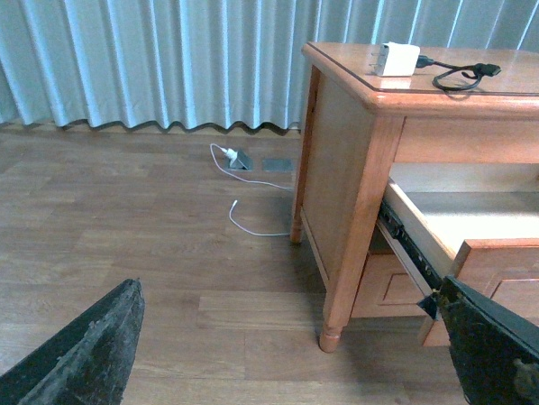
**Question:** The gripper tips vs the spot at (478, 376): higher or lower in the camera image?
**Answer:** higher

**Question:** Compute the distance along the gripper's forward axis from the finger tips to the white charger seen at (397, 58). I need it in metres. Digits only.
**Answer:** 0.412

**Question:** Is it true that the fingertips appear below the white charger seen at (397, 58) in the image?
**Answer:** yes

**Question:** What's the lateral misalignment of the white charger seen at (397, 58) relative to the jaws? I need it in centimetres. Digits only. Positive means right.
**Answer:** 17.7

